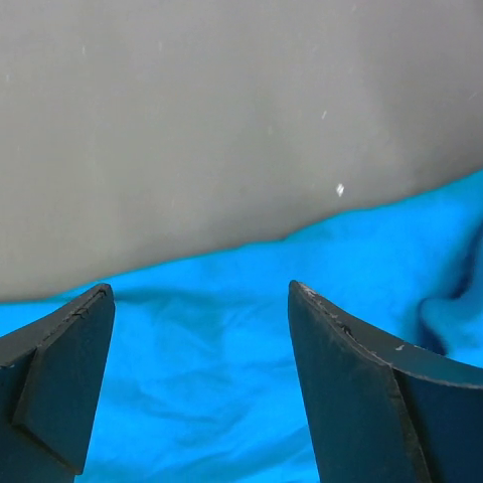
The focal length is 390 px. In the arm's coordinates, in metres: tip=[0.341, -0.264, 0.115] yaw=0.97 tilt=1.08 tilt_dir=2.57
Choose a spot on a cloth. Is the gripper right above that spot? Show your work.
Cloth: pixel (201, 405)
Going straight down, the gripper lands at: (206, 303)
Offset right in the image ≈ -0.003 m
Offset up in the image ≈ -0.056 m
Image right, in the arm's axes = (cos(yaw), sin(yaw)) = (cos(0.97), sin(0.97)) = (0.565, 0.825)
Image up, in the arm's axes = (-sin(yaw), cos(yaw)) = (-0.825, 0.565)
Move = offset right · image right + offset up · image up = -0.003 · (0.565, 0.825) + (-0.056) · (-0.825, 0.565) = (0.045, -0.034) m
New position = tip + move = (0.341, -0.264) + (0.045, -0.034) = (0.386, -0.298) m
Distance to move = √(0.045² + (-0.034)²) = 0.056 m
Lined up (within 0.02 m)? 0.056 ≥ 0.02, so no
